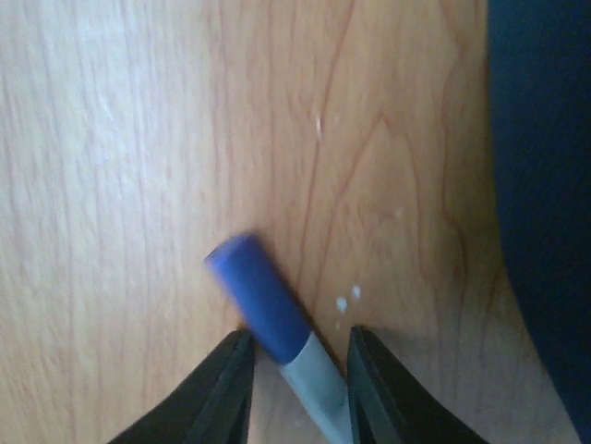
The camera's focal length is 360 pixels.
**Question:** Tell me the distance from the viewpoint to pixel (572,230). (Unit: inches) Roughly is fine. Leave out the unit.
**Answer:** 3

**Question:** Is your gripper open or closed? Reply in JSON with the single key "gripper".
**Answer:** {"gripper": "open"}

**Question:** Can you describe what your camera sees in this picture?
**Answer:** A marker with a blue cap and a pale body lies on a wood-grain surface between two dark gripper fingers, with something dark blue along the right edge.

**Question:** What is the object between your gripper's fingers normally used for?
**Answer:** It is normally used for writing or drawing.

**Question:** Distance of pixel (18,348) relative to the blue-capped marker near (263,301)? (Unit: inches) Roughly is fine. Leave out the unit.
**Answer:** 3

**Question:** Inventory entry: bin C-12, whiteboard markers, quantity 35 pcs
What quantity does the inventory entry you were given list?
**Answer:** 35 pcs

